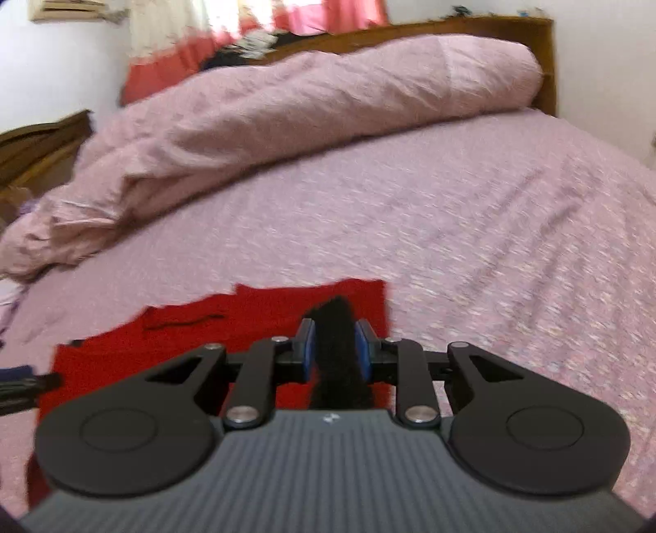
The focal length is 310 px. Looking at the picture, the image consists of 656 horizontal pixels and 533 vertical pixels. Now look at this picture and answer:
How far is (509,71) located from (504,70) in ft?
0.039

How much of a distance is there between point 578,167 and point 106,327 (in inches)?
28.93

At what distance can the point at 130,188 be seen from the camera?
550 millimetres

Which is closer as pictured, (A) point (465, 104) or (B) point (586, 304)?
(B) point (586, 304)

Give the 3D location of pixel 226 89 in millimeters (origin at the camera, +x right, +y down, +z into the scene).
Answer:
(-374, -580, 917)

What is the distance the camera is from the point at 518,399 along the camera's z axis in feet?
0.178

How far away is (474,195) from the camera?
360mm

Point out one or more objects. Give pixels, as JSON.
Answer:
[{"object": "red sweater", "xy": [246, 328]}]

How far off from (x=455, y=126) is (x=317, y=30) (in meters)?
2.095

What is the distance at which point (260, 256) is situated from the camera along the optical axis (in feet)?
1.272

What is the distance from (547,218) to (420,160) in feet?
0.808

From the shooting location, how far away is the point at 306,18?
1913mm

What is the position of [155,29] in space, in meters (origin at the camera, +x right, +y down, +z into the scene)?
(-1.495, -1.902, 1.717)

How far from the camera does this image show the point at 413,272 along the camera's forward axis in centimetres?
28.7

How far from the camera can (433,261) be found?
29.0 cm

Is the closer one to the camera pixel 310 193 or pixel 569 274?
pixel 569 274

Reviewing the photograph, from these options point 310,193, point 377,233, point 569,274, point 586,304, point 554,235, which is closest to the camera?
point 586,304

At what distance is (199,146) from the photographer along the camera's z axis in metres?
0.559
